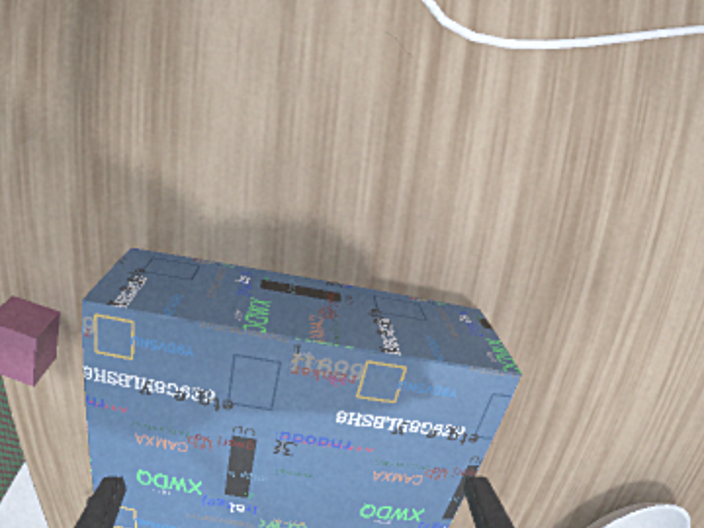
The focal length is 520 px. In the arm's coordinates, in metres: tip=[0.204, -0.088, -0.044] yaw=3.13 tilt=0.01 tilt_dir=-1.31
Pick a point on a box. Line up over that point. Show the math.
Box: pixel (286, 409)
Spot straight below the gripper: (295, 405)
Gap right in the image ≈ -0.004 m
Gap up in the image ≈ -0.001 m
Image right, in the arm's axes = (cos(yaw), sin(yaw)) = (cos(3.13), sin(3.13)) = (-1.000, 0.012)
Image up, in the arm's axes = (-sin(yaw), cos(yaw)) = (-0.012, -1.000)
Move = gap right × image right + gap up × image up = -0.004 × (-1.000, 0.012) + (-0.001) × (-0.012, -1.000) = (0.004, 0.001) m
New position = tip + move = (0.204, -0.088) + (0.004, 0.001) = (0.208, -0.087) m
Length of the move = √(0.004² + 0.001²) = 0.004 m
Already lined up (within 0.02 m)? 0.004 < 0.02, so yes
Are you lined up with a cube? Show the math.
Cube: pixel (22, 341)
Spot straight below the gripper: (295, 405)
Gap right in the image ≈ -0.126 m
Gap up in the image ≈ 0.011 m
Image right, in the arm's axes = (cos(yaw), sin(yaw)) = (cos(3.13), sin(3.13)) = (-1.000, 0.012)
Image up, in the arm's axes = (-sin(yaw), cos(yaw)) = (-0.012, -1.000)
Move = gap right × image right + gap up × image up = -0.126 × (-1.000, 0.012) + 0.011 × (-0.012, -1.000) = (0.126, -0.013) m
New position = tip + move = (0.204, -0.088) + (0.126, -0.013) = (0.330, -0.101) m
Length of the move = √(0.126² + (-0.013)²) = 0.127 m
Lined up (within 0.02 m)? 0.127 ≥ 0.02, so no
